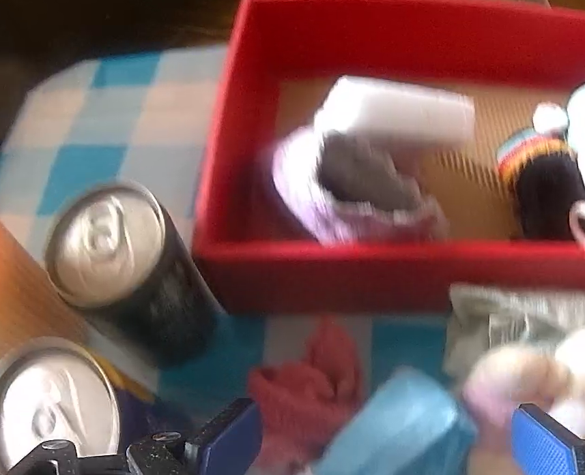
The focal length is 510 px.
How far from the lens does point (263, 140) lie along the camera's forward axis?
1.018 ft

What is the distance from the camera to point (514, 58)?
31.3 cm

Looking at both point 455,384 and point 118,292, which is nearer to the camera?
point 118,292

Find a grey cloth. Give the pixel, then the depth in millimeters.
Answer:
(528,311), 206 millimeters

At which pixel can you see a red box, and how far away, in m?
[431,274], 0.212 m

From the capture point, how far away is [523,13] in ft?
0.92

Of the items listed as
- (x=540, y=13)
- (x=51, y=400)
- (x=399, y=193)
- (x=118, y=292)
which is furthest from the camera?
(x=540, y=13)

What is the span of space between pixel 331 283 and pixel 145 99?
0.21 meters

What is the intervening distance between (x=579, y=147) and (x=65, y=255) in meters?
0.24

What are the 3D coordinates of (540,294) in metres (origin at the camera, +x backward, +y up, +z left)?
(-0.214, -0.025, -0.113)

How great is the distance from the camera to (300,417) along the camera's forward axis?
0.19 m

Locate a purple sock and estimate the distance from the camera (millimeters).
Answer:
(363, 195), 203 millimeters

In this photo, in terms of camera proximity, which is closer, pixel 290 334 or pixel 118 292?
pixel 118 292

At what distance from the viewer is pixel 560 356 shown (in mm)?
182

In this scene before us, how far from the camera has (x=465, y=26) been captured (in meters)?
0.30

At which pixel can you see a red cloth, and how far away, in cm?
[309,387], 20.1 cm

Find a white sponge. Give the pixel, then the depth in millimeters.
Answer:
(398, 114), 196 millimeters

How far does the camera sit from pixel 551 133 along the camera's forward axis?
266mm

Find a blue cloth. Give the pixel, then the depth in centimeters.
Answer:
(383, 448), 18.2 centimeters

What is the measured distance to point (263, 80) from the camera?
1.061ft

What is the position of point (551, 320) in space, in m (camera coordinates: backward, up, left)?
(-0.204, -0.036, -0.115)

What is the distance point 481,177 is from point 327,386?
0.545 feet

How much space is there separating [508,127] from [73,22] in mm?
489
